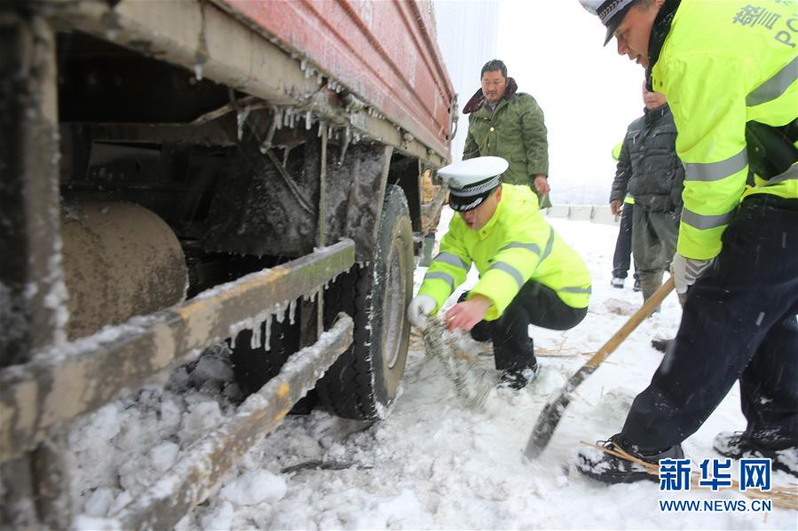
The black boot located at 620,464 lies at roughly 1.81 m from the camera.
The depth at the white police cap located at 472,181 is 2.15 m.
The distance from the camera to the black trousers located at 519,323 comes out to 2.49 m.
